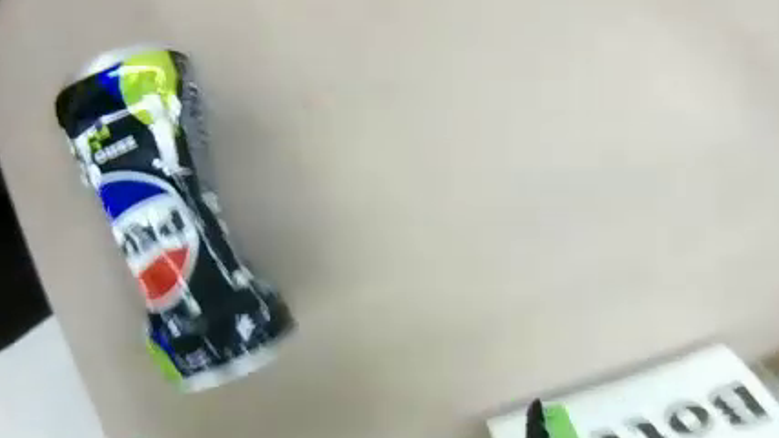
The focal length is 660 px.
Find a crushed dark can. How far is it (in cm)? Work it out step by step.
Position in the image: (165, 225)
Edges: (109, 57), (238, 377)
Size in the image = √((238 - 109)² + (377 - 57)²) = 345 px
True size ≈ 11.3 cm
Depth = focal length · true size / size in the image = 660 · 11.3 / 345 = 21.6 cm
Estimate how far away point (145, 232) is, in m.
0.21
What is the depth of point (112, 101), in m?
0.20
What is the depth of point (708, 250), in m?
0.24
